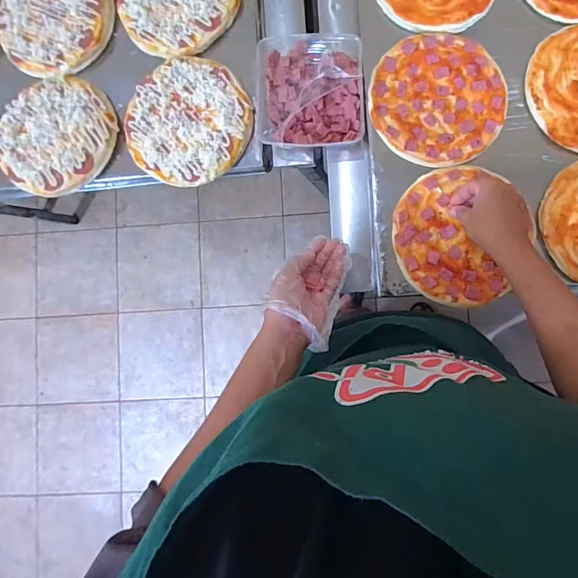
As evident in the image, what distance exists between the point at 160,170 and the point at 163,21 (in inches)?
9.67

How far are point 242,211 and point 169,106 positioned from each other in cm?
82.3

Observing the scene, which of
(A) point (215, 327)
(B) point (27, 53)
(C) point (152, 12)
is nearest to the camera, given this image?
(C) point (152, 12)

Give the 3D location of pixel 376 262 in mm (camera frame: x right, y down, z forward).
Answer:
(139, -44, 620)

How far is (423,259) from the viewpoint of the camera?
57.8 centimetres

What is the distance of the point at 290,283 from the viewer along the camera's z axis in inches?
19.05

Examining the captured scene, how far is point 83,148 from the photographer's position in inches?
26.66

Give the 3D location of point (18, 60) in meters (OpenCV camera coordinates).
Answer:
(-0.448, -0.392, 0.719)

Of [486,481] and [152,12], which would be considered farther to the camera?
[152,12]

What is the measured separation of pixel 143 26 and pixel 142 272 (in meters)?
1.038

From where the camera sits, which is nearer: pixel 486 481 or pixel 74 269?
pixel 486 481

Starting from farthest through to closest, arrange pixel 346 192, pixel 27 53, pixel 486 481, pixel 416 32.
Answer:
pixel 346 192, pixel 27 53, pixel 416 32, pixel 486 481

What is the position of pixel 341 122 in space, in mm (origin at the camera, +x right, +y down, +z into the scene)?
(83, -262, 603)

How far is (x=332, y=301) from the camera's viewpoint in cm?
53.7

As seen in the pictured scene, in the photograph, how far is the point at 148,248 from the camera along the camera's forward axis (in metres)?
1.564

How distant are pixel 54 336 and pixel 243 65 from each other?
1.347m

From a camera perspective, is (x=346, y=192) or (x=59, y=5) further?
(x=346, y=192)

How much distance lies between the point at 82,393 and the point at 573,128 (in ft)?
5.605

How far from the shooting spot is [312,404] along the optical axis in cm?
25.4

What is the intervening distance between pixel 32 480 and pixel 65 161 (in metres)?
1.423

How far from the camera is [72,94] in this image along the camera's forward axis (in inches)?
27.05

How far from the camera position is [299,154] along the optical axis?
67.9 centimetres

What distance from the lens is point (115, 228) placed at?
1.590m
